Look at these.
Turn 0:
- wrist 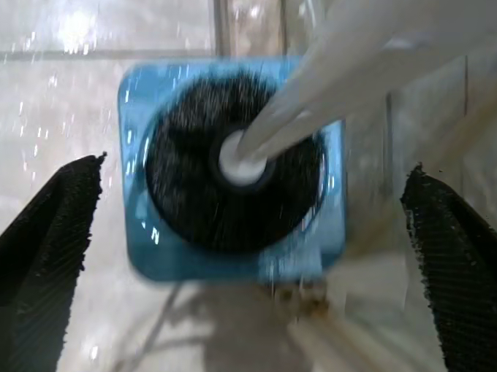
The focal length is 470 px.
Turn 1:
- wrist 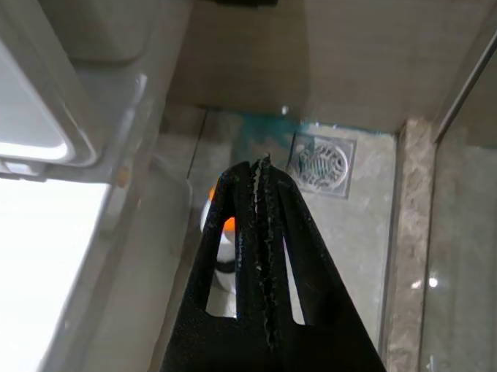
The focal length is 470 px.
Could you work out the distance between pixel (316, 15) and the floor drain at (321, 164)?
Taking depth into account, pixel (316, 15) and the floor drain at (321, 164) are 259 mm apart.
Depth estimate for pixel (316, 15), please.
From the viewpoint of this photo, pixel (316, 15) is 578 mm away.
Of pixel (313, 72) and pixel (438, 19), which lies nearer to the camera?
Between pixel (313, 72) and pixel (438, 19), the lens is nearest to pixel (438, 19).
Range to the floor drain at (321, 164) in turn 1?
Along the camera's viewing axis, the floor drain at (321, 164) in turn 1 is 771 mm out.
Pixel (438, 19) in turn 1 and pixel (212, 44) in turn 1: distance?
Pixel (438, 19) in turn 1 and pixel (212, 44) in turn 1 are 283 mm apart.
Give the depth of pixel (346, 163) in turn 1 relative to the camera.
The range from the camera to pixel (346, 163) in turn 1 is 769 mm.
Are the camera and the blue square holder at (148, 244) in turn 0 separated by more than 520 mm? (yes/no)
No.
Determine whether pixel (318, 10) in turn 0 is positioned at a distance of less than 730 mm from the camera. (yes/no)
Yes.
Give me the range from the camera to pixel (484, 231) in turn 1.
From the lens, pixel (484, 231) in turn 1 is about 683 mm away.
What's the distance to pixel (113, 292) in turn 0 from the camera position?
Judging by eye, pixel (113, 292) in turn 0 is 374 mm from the camera.
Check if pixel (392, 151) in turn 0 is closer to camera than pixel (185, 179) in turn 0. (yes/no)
No.
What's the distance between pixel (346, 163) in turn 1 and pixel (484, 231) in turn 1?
Between pixel (346, 163) in turn 1 and pixel (484, 231) in turn 1, the distance is 217 mm.
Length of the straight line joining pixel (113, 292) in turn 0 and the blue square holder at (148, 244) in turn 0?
The straight-line distance between pixel (113, 292) in turn 0 and the blue square holder at (148, 244) in turn 0 is 186 mm.
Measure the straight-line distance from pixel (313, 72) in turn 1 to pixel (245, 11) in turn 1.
A string stretched from pixel (313, 72) in turn 1 to pixel (245, 11) in turn 1 would measure 139 mm.
